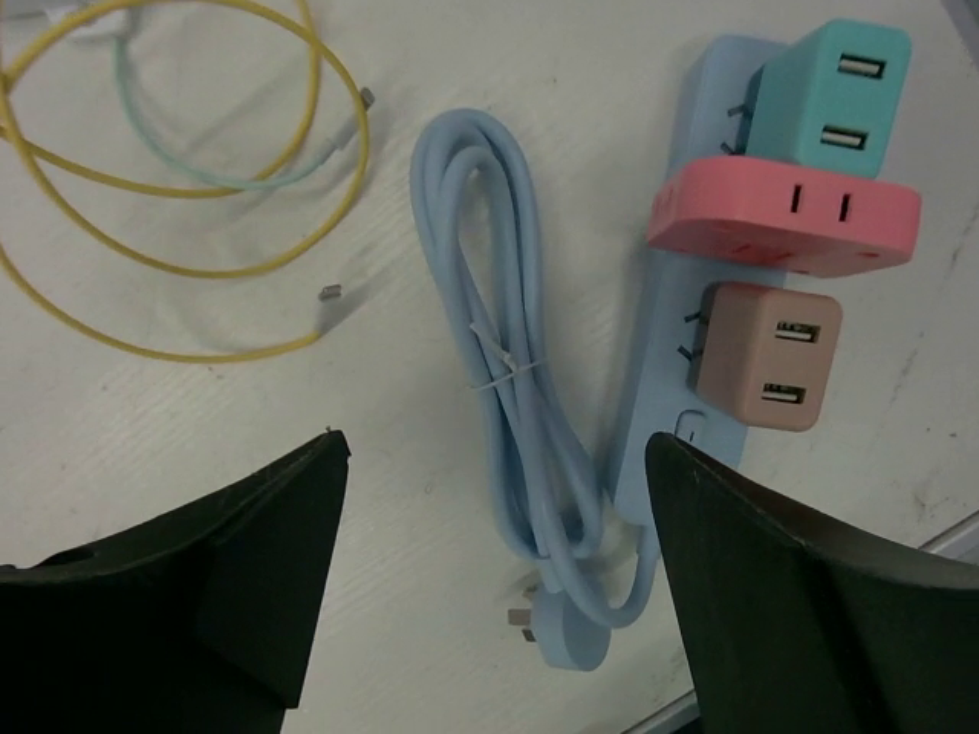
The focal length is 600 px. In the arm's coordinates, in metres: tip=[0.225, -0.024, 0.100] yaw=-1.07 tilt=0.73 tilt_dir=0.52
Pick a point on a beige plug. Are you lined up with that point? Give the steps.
Beige plug: pixel (770, 347)
Where the gripper would land if lowered vertically: (500, 400)
Error right in the image ≈ 0.080 m
Error up in the image ≈ 0.023 m
Image right, in the arm's axes = (cos(yaw), sin(yaw)) = (cos(-1.07), sin(-1.07)) = (0.480, -0.877)
Image up, in the arm's axes = (-sin(yaw), cos(yaw)) = (0.877, 0.480)
Move = error right × image right + error up × image up = 0.080 × (0.480, -0.877) + 0.023 × (0.877, 0.480) = (0.059, -0.059) m
Goal = tip + move = (0.225, -0.024) + (0.059, -0.059) = (0.284, -0.083) m
Length of the move = √(0.059² + (-0.059)²) = 0.083 m
Lined up (within 0.02 m)? 0.083 ≥ 0.02, so no
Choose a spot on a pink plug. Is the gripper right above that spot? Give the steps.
Pink plug: pixel (728, 207)
Where the gripper would land if lowered vertically: (500, 400)
Error right in the image ≈ 0.060 m
Error up in the image ≈ 0.061 m
Image right, in the arm's axes = (cos(yaw), sin(yaw)) = (cos(-1.07), sin(-1.07)) = (0.480, -0.877)
Image up, in the arm's axes = (-sin(yaw), cos(yaw)) = (0.877, 0.480)
Move = error right × image right + error up × image up = 0.060 × (0.480, -0.877) + 0.061 × (0.877, 0.480) = (0.082, -0.023) m
Goal = tip + move = (0.225, -0.024) + (0.082, -0.023) = (0.307, -0.047) m
Length of the move = √(0.082² + (-0.023)²) = 0.085 m
Lined up (within 0.02 m)? 0.085 ≥ 0.02, so no
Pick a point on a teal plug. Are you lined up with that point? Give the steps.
Teal plug: pixel (823, 110)
Where the gripper would land if lowered vertically: (500, 400)
Error right in the image ≈ 0.086 m
Error up in the image ≈ 0.086 m
Image right, in the arm's axes = (cos(yaw), sin(yaw)) = (cos(-1.07), sin(-1.07)) = (0.480, -0.877)
Image up, in the arm's axes = (-sin(yaw), cos(yaw)) = (0.877, 0.480)
Move = error right × image right + error up × image up = 0.086 × (0.480, -0.877) + 0.086 × (0.877, 0.480) = (0.117, -0.034) m
Goal = tip + move = (0.225, -0.024) + (0.117, -0.034) = (0.342, -0.058) m
Length of the move = √(0.117² + (-0.034)²) = 0.122 m
Lined up (within 0.02 m)? 0.122 ≥ 0.02, so no
